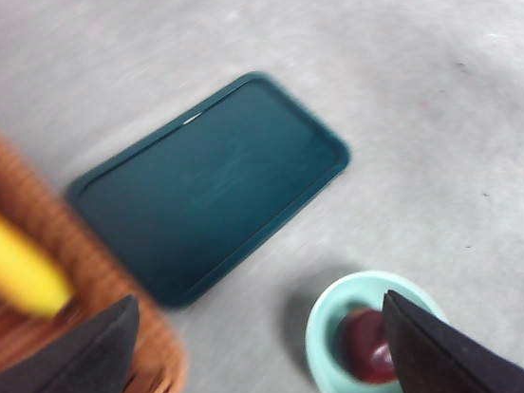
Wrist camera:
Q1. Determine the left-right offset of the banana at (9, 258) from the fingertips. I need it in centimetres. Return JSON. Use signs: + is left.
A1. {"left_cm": 19.1}

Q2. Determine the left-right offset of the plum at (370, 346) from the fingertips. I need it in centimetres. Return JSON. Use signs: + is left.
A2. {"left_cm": -8.4}

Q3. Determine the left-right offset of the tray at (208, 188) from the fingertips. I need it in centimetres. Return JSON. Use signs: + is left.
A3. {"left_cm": 5.6}

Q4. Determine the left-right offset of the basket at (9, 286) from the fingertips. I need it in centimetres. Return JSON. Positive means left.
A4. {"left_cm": 18.9}

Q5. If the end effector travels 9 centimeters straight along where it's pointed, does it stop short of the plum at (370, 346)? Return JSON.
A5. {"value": true}

